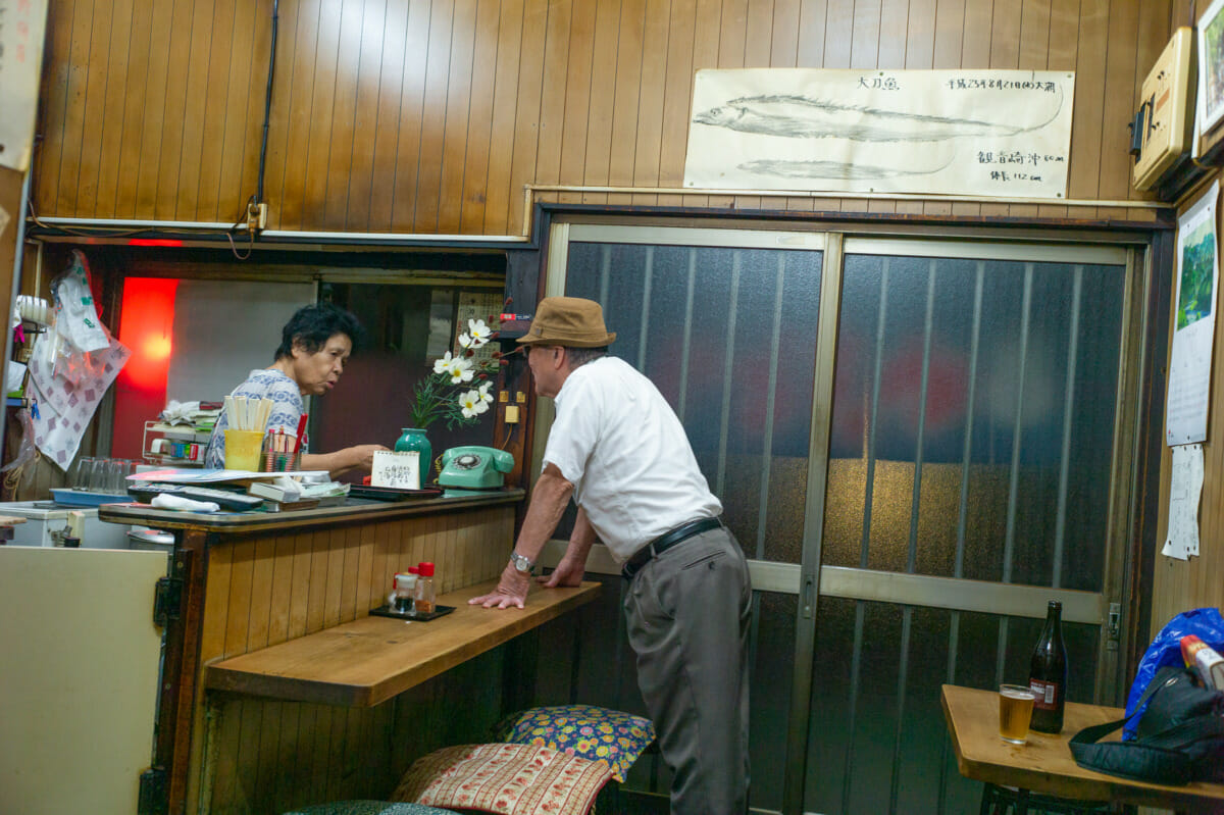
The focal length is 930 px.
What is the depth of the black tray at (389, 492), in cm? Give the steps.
Edge pixels: (348, 492), (441, 494)
True size ≈ 26.8 cm
Size in pixels = √((441 - 348)² + (494 - 492)²) = 93 px
Distance = focal length · true size / size in pixels = 930 · 26.8 / 93 = 268.0 cm
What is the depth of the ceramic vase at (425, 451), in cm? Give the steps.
Edge pixels: (423, 428), (423, 488)
True size ≈ 19.7 cm
Size in pixels = 488 - 428 = 60 px
Distance = focal length · true size / size in pixels = 930 · 19.7 / 60 = 305.4 cm
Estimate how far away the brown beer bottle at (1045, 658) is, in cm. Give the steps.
Edge pixels: (1054, 599), (1043, 732)
True size ≈ 31.9 cm
Size in pixels = √((1054 - 1043)² + (732 - 599)²) = 133 px
Distance = focal length · true size / size in pixels = 930 · 31.9 / 133 = 223.1 cm
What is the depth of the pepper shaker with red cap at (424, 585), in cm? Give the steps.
Edge pixels: (426, 561), (425, 613)
True size ≈ 14.0 cm
Size in pixels = √((426 - 425)² + (613 - 561)²) = 52 px
Distance = focal length · true size / size in pixels = 930 · 14.0 / 52 = 250.4 cm
